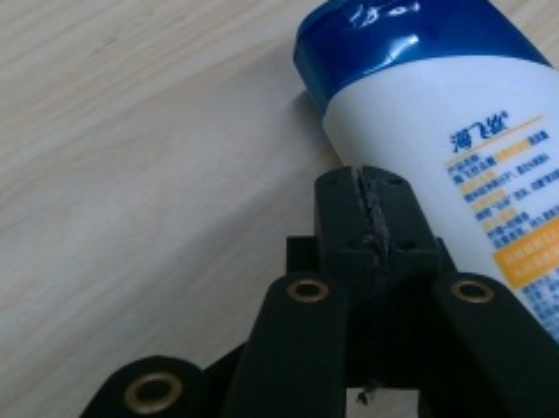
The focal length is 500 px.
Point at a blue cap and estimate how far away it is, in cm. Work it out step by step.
Location: (414, 17)
Endpoints: (295, 54), (498, 10)
Apparent span = √((498 - 295)² + (54 - 10)²) = 208 px
Real span ≈ 5.3 cm
Depth = focal length · real span / apparent span = 500 · 5.3 / 208 = 12.7 cm
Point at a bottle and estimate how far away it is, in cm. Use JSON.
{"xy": [451, 109], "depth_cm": 11.4}
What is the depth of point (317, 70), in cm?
12.5
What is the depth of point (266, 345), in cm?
6.1
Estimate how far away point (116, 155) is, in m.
0.130
